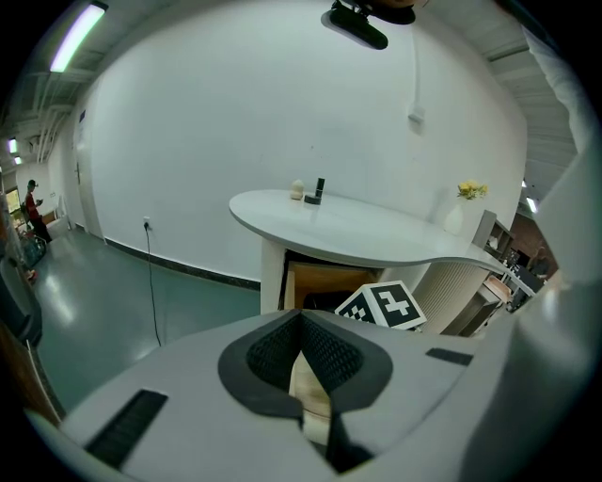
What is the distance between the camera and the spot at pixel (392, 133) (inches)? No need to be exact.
22 inches.
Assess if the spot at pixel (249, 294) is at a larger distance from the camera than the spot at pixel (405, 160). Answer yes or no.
Yes.
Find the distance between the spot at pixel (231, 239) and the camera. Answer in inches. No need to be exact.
33 inches.
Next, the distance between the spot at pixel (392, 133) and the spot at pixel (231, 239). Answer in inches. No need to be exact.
43 inches.
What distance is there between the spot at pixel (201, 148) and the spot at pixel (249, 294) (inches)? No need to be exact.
38 inches.
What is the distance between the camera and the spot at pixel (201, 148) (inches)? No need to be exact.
24 inches.
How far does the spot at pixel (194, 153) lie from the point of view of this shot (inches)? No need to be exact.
24 inches.
